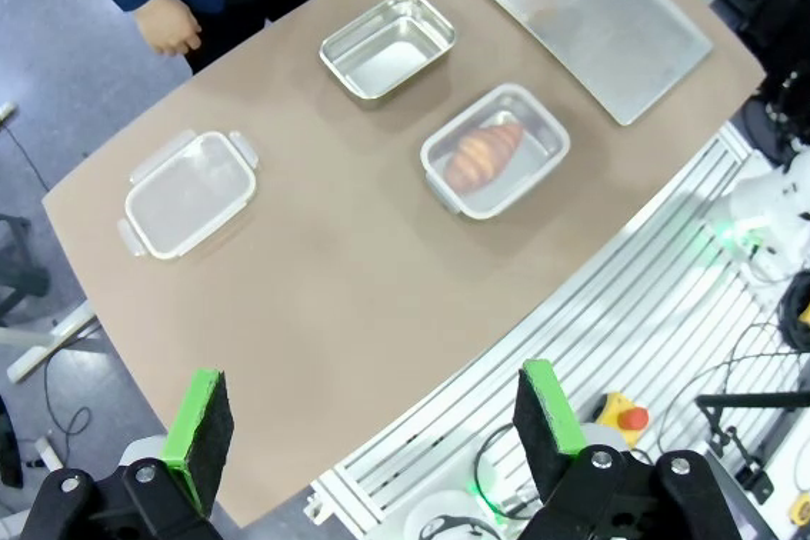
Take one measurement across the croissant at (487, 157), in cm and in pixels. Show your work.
Real size ≈ 7.6 cm
Opposite edges: (459, 142), (505, 167)
Size in pixels = √((505 − 459)² + (167 − 142)²) = 52 px
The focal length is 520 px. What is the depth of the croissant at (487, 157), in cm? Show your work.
Depth = focal length × real size ÷ size in pixels = 520 × 7.6 ÷ 52 = 76.0 cm
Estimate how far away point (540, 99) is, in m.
0.752
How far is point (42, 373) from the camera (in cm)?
151.9
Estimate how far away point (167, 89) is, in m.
1.752
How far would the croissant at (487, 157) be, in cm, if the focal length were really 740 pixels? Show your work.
Depth = focal length × real size ÷ size in pixels = 740 × 7.6 ÷ 52 = 108.2 cm
